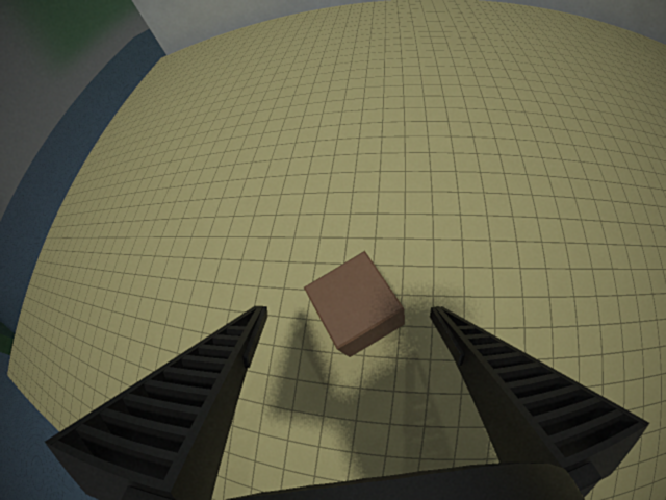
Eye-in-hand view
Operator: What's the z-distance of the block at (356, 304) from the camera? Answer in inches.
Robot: approximately 5.4 in
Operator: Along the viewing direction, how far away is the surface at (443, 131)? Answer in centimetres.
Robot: approximately 21.8 cm
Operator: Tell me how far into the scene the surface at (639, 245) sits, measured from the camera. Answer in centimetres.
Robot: approximately 14.0 cm
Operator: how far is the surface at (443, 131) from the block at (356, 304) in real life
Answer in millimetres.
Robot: approximately 161 mm
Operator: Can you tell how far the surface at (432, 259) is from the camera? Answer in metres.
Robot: approximately 0.176 m
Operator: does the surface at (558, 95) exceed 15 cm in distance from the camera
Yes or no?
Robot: yes
